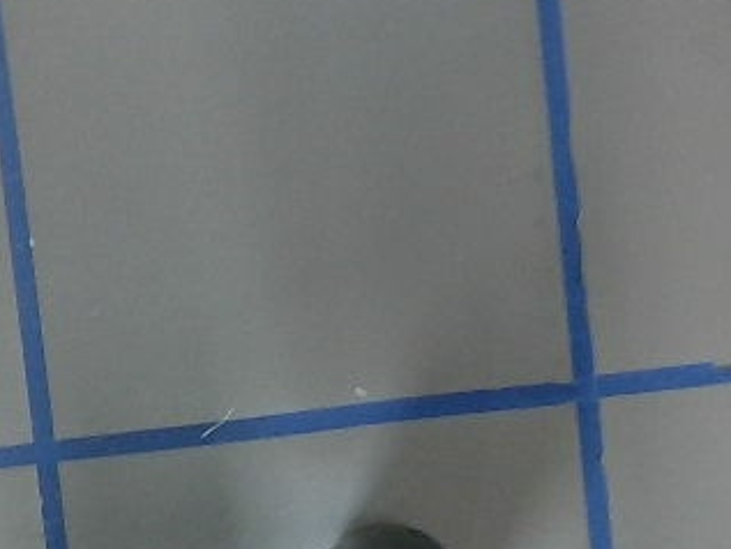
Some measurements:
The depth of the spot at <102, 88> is 0.488m.
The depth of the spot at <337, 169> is 0.466m.
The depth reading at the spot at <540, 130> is 0.449m.
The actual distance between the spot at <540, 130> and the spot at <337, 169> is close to 0.088m.
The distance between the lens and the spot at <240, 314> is 0.473m.
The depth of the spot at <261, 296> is 0.472m.
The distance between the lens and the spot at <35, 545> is 0.489m.
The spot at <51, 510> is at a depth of 0.488m.
